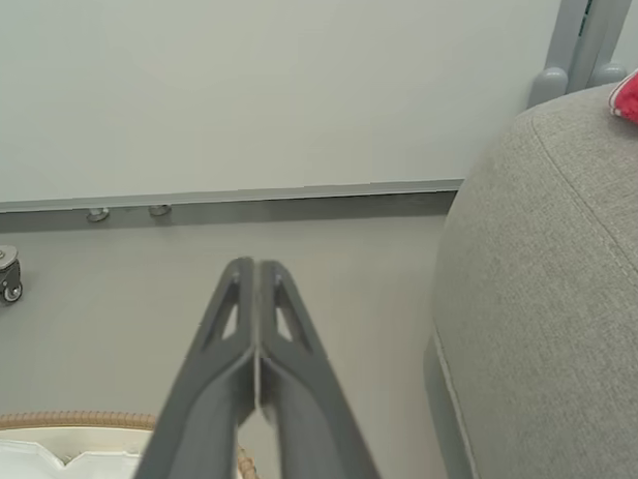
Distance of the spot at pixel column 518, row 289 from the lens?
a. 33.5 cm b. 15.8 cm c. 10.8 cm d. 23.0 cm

a

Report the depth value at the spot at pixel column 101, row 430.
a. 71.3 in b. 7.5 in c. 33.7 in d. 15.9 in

d

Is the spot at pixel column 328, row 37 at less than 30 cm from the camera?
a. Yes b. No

b

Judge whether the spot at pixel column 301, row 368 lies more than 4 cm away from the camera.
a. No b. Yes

b

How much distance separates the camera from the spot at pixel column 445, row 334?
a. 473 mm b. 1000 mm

a

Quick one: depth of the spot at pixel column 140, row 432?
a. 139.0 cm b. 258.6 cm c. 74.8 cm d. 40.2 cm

d

